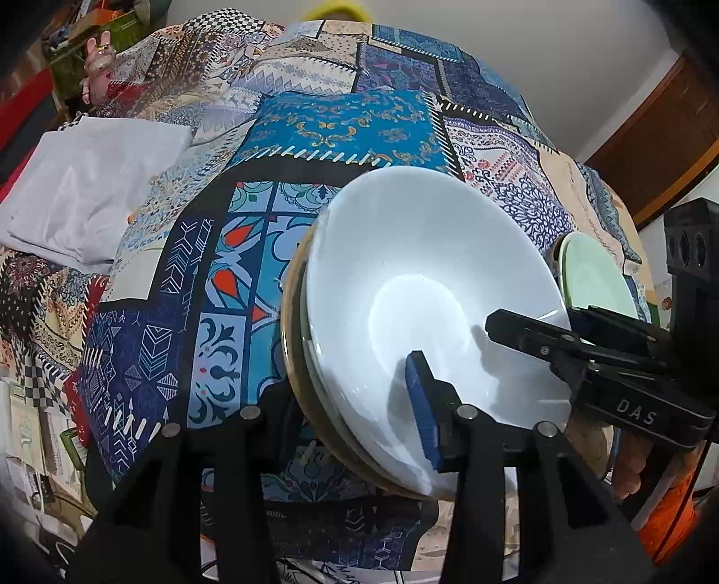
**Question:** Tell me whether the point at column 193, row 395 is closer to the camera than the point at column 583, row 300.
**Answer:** Yes

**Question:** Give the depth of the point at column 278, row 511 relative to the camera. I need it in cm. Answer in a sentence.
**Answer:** The scene depth at the point at column 278, row 511 is 9.7 centimeters.

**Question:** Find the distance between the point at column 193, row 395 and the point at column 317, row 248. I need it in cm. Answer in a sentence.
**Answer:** A straight line from the point at column 193, row 395 to the point at column 317, row 248 would be 9.7 centimeters long.

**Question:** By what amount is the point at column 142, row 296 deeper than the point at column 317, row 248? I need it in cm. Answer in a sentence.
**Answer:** The extra depth of the point at column 142, row 296 over the point at column 317, row 248 is 3.8 centimeters.

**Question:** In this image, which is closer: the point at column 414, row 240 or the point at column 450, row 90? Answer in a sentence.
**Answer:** Of the point at column 414, row 240 and the point at column 450, row 90, nearest the camera position is the point at column 414, row 240.

